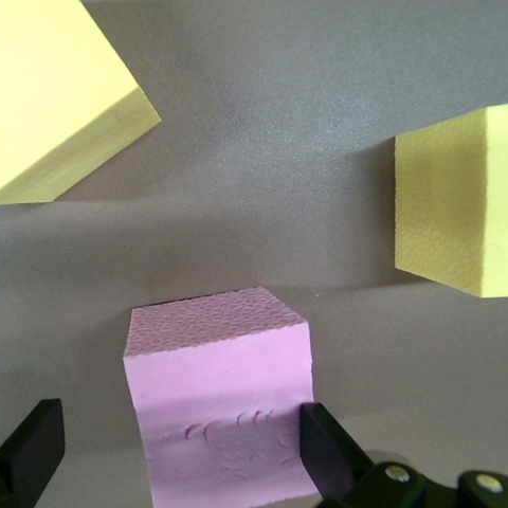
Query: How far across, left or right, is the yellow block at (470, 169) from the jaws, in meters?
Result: Should be 0.094m to the right.
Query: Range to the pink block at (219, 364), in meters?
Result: About 0.133m.
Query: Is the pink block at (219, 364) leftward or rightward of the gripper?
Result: right
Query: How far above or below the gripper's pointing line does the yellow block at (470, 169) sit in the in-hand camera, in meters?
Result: Looks like 0.091m up.
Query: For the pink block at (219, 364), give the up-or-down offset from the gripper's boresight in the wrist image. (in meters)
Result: Offset is 0.028m up.
